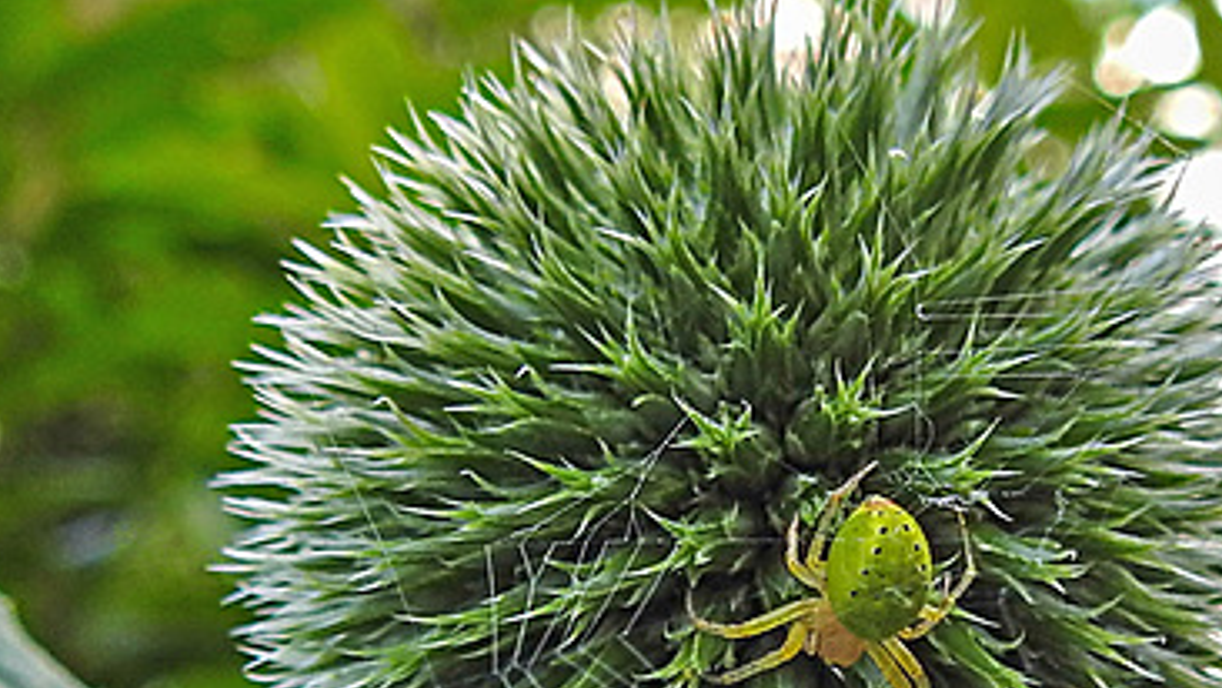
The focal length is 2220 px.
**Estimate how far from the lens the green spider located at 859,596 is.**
0.090 m.

